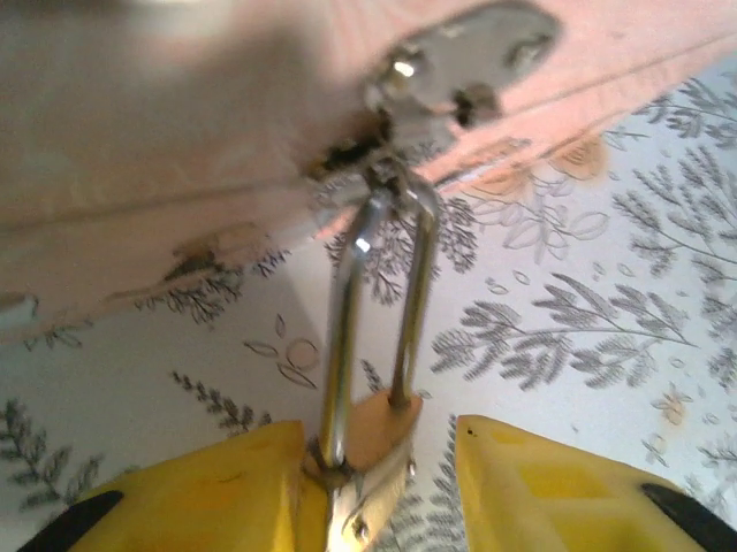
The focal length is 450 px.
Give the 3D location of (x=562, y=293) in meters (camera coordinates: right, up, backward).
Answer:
(0.061, -0.005, -0.143)

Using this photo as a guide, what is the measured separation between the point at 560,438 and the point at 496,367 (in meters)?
0.029

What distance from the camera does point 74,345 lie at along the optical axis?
0.290 ft

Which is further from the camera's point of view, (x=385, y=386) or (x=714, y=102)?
(x=714, y=102)

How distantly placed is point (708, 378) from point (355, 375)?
0.136 metres

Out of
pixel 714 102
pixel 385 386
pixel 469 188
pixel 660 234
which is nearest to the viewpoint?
pixel 385 386

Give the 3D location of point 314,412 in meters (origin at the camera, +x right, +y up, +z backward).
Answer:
(-0.013, -0.031, -0.104)

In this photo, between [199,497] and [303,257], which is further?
[303,257]

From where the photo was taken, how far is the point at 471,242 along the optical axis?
0.133 meters

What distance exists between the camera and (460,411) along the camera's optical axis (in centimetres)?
11.8

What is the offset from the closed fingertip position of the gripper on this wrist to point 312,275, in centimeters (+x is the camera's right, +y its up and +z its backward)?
(-1.7, 3.5, -1.8)

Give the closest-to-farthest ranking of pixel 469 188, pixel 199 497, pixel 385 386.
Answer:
pixel 199 497
pixel 385 386
pixel 469 188

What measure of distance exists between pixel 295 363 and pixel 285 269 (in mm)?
23

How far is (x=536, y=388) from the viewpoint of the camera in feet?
0.426

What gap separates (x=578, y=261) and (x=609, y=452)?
60 millimetres

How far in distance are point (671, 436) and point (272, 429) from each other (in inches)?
5.31

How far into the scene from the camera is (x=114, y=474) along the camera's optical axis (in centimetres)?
8.6

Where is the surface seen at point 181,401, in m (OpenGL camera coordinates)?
(-0.040, -0.026, -0.094)

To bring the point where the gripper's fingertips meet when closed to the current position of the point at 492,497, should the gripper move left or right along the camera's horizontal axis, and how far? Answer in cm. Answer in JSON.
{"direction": "right", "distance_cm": 1.6}

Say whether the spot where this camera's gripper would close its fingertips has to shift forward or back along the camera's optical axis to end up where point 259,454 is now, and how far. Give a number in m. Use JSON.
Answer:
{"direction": "back", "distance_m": 0.018}

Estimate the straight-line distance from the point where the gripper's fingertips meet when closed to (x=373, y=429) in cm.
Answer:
0.5

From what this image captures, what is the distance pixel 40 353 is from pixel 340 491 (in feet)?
0.208

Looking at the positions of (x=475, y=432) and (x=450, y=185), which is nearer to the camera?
(x=475, y=432)

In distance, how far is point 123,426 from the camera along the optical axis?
0.290ft

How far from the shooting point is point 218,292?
10.2 centimetres

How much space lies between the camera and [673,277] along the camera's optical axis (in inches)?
6.57

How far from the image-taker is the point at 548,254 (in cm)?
14.5
